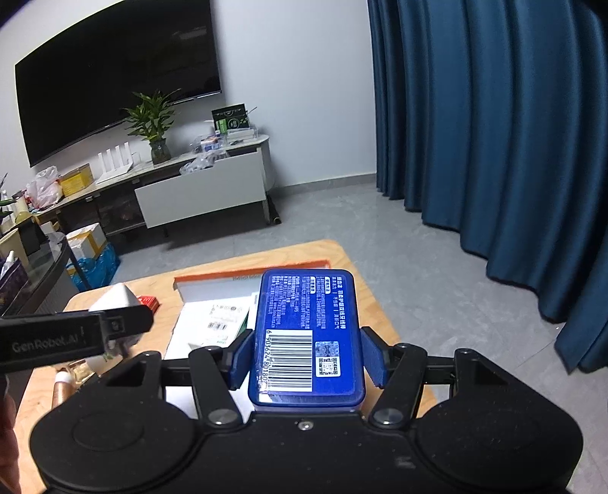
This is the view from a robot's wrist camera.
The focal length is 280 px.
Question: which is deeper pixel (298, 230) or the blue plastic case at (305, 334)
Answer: pixel (298, 230)

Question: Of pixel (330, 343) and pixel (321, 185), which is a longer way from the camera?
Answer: pixel (321, 185)

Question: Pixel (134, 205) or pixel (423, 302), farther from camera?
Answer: pixel (134, 205)

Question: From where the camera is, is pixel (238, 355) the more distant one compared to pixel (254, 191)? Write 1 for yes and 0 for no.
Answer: 0

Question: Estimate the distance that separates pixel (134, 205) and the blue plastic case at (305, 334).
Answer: 147.2cm

